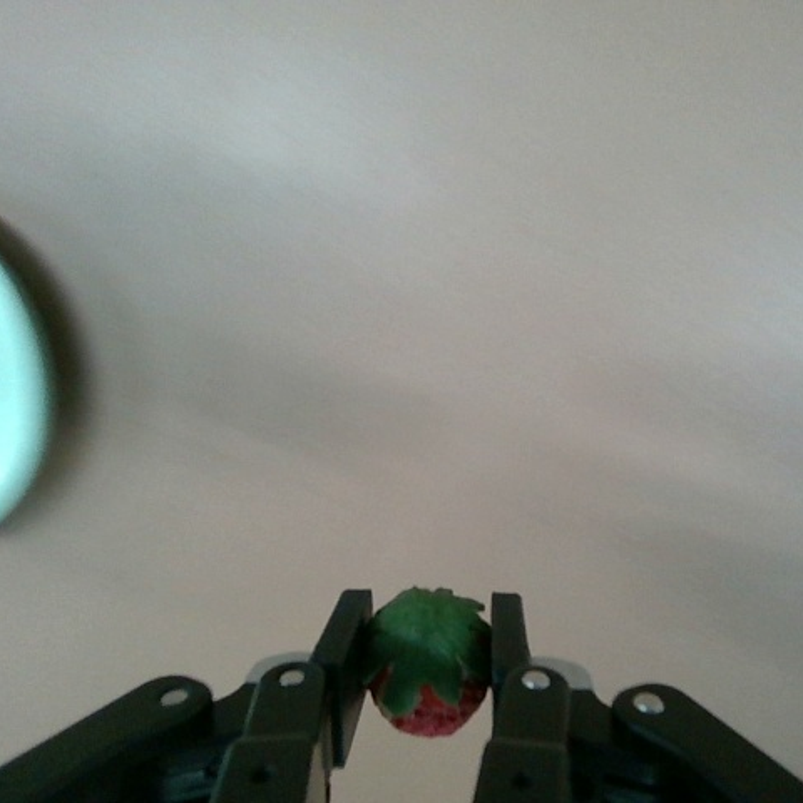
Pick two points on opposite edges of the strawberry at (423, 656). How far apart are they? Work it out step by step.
Physical span ~ 3.0 cm
Opposite edges: (423, 588), (423, 735)
Span in the image = 735 - 588 = 147 px
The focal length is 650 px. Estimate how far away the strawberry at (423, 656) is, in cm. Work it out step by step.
Distance = focal length * physical span / span in the image = 650 * 3.0 / 147 = 13.3 cm
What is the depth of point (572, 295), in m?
0.302
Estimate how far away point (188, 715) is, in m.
0.105
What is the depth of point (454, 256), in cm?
30.5
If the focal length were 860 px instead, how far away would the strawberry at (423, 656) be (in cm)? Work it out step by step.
Distance = focal length * physical span / span in the image = 860 * 3.0 / 147 = 17.6 cm
